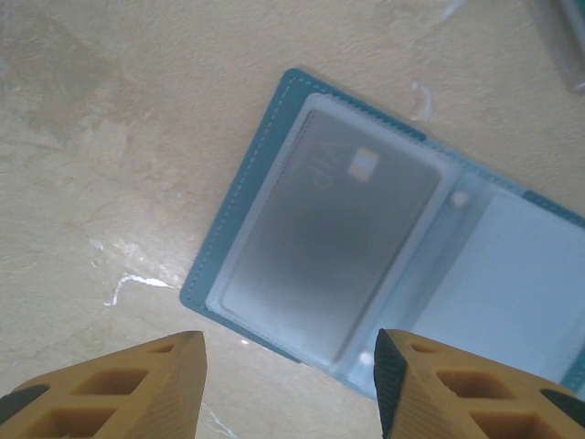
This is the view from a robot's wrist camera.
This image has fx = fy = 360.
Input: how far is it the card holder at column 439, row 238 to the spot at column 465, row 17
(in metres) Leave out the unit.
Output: 0.083
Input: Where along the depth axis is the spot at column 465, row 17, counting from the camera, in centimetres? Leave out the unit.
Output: 13.2
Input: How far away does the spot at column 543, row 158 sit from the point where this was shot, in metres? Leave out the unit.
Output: 0.137
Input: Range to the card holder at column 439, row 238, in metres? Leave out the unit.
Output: 0.142
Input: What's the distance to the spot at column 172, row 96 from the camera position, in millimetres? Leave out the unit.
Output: 143
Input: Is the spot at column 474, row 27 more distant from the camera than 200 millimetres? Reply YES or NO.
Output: NO
